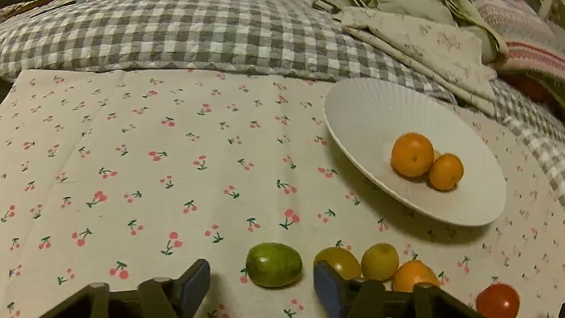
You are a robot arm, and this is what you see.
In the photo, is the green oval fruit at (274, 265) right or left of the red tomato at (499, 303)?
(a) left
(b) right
(a) left
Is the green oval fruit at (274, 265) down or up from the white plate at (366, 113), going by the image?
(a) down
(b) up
(a) down
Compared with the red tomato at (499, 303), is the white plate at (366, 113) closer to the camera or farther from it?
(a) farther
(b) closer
(a) farther
